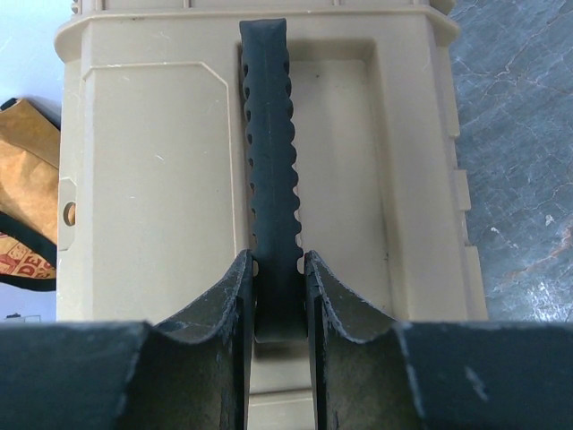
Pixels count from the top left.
Prompt: Quick one: pixel column 539, row 209 nearer the lens than pixel column 67, row 48?
Response: No.

Prompt: depth from camera for pixel column 463, row 103
Roughly is fine. Answer in a sentence.
Response: Looking through the camera, pixel column 463, row 103 is about 393 millimetres away.

Prompt: Which is closer to the camera if you compare pixel column 491, row 301 and pixel column 388, row 47? Answer in a sentence.
Response: When pixel column 491, row 301 and pixel column 388, row 47 are compared by distance to the camera, the closer is pixel column 388, row 47.

Prompt: I'd like to know the distance between pixel column 491, row 301 and pixel column 388, row 47. Roughly is fine. Answer in a sentence.
Response: The 3D distance between pixel column 491, row 301 and pixel column 388, row 47 comes to 291 millimetres.

Prompt: So how far away from us is pixel column 49, row 181 in this picture? Roughly is fine. Use a full sentence.
Response: The distance from the camera to pixel column 49, row 181 comes out to 602 millimetres.

Prompt: What's the z-distance of pixel column 32, row 19 from the camera? Roughly is fine. Answer in a sentence.
Response: Pixel column 32, row 19 appears at a camera distance of 475 millimetres.

